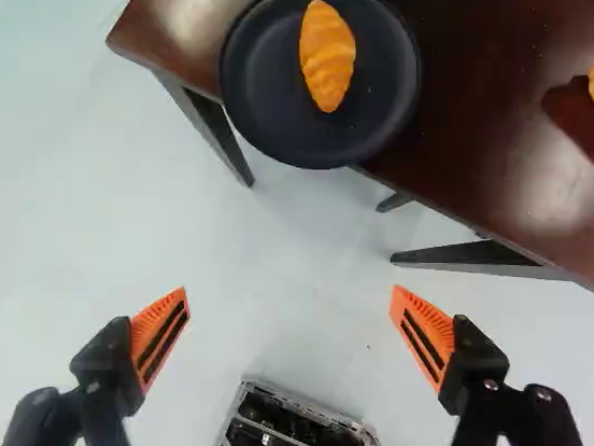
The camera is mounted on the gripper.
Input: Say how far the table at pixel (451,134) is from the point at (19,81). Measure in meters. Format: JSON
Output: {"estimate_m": 1.765}
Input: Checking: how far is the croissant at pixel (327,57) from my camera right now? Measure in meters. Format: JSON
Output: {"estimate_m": 0.307}
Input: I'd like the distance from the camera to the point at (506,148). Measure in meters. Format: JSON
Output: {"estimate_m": 0.345}
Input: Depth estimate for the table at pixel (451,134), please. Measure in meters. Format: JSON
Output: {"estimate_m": 0.347}
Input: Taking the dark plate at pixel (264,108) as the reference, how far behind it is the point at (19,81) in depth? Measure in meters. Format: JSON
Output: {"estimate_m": 0.805}
